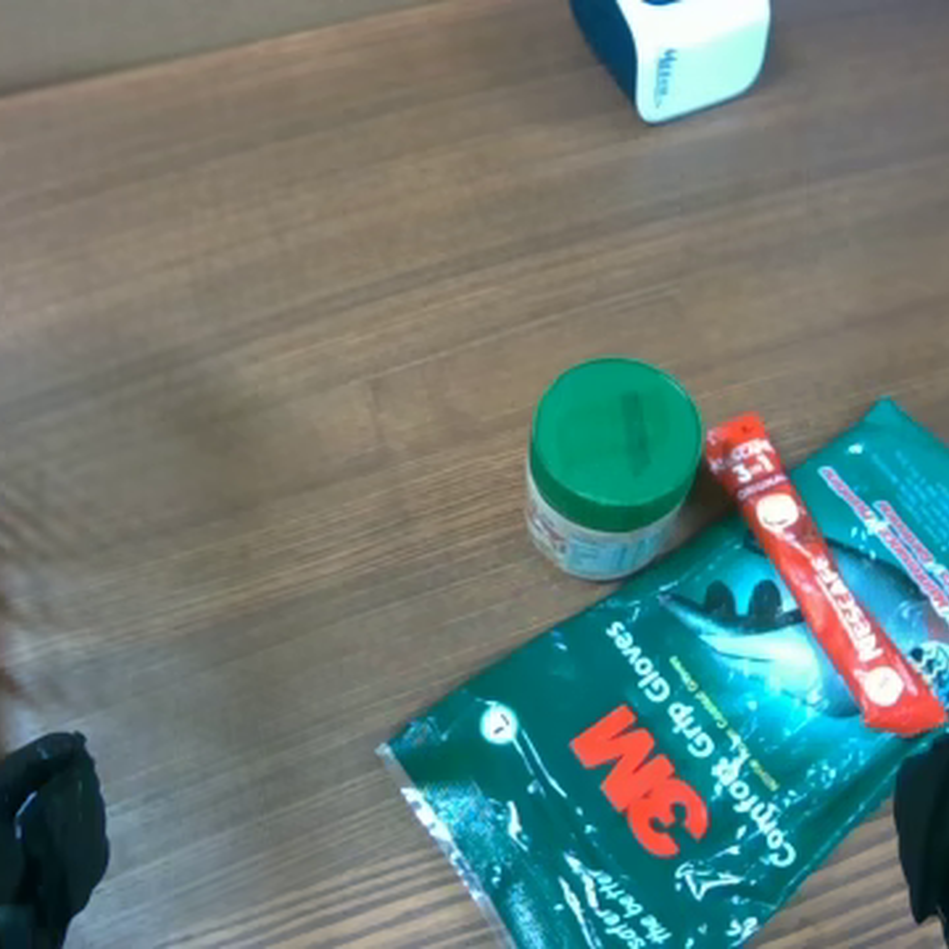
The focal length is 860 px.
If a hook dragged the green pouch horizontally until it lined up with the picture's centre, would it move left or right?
left
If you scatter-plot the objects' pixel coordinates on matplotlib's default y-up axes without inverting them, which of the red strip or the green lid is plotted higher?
the red strip
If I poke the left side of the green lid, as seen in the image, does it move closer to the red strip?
yes
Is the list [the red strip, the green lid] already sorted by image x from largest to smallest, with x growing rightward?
yes
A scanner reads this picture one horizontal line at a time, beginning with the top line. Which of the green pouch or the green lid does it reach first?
the green lid
